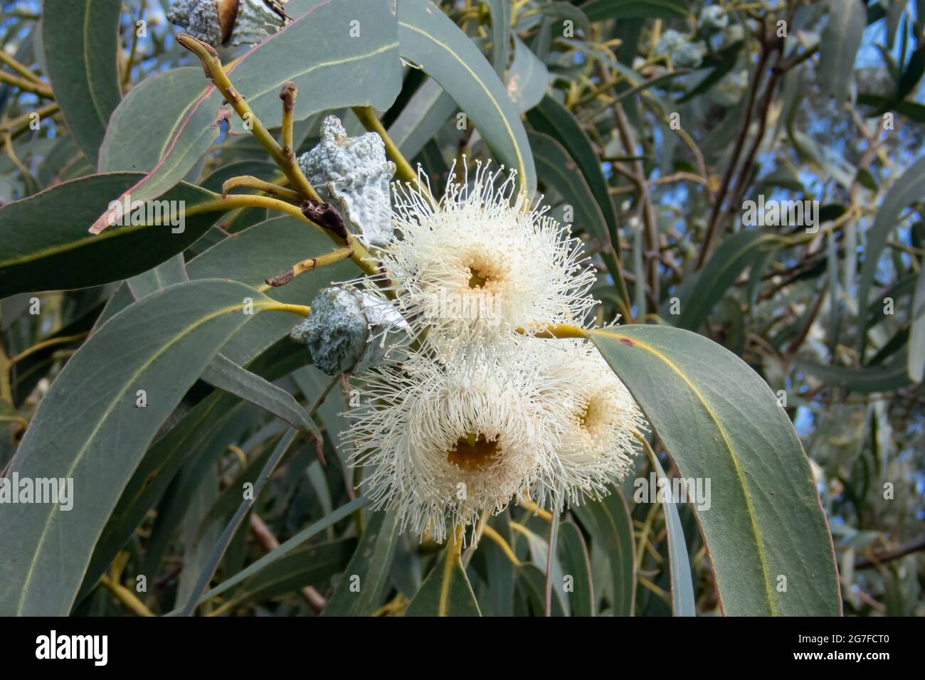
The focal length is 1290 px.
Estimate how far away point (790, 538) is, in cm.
21.8
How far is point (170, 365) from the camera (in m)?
0.244
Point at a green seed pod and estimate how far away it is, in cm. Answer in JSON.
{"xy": [353, 178], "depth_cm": 23.9}
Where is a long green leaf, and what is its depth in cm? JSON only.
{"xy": [736, 464], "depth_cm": 22.4}
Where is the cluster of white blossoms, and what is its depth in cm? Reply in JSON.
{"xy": [479, 362], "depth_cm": 25.6}
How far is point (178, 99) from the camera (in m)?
0.251
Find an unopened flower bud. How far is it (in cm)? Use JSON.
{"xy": [348, 330], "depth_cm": 23.1}
